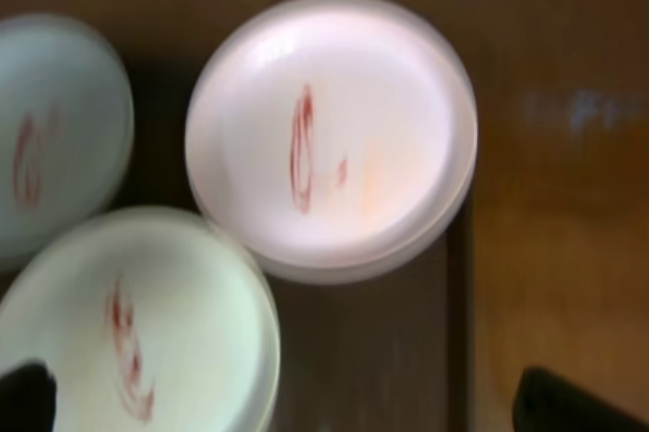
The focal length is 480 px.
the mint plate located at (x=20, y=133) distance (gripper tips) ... 14.7 in
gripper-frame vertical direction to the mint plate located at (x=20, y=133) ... down
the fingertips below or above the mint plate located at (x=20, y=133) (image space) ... below
